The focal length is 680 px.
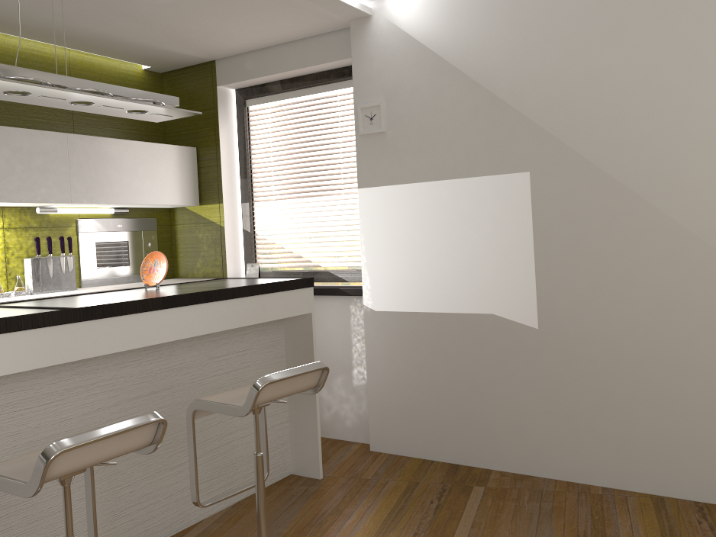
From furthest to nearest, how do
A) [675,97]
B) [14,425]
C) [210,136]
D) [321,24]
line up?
[210,136] → [321,24] → [675,97] → [14,425]

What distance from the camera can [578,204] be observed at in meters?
3.45

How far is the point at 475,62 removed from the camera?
3.70 metres

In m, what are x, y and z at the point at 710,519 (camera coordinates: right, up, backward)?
(1.59, -1.13, -3.05)

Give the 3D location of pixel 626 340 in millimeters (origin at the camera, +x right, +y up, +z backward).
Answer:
(1343, -361, -3369)

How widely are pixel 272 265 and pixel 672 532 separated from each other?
10.2 ft

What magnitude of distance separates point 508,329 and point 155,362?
72.9 inches

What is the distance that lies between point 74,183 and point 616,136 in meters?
3.16

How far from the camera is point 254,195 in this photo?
505 cm

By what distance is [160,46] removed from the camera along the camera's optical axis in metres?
4.49

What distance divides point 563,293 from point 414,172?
43.7 inches

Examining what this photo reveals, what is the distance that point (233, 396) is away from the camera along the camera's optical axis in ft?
8.87

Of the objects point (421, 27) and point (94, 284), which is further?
point (94, 284)

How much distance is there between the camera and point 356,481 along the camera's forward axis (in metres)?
3.74

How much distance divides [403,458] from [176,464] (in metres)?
1.45

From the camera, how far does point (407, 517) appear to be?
10.6ft

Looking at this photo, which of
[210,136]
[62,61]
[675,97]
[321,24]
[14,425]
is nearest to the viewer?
[14,425]

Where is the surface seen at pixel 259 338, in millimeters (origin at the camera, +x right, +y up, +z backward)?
(-534, -380, -3706)

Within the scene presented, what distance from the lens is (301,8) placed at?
386 cm

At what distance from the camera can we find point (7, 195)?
385cm

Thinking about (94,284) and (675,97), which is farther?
(94,284)

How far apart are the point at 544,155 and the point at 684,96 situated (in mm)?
707

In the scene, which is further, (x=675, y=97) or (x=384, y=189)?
(x=384, y=189)
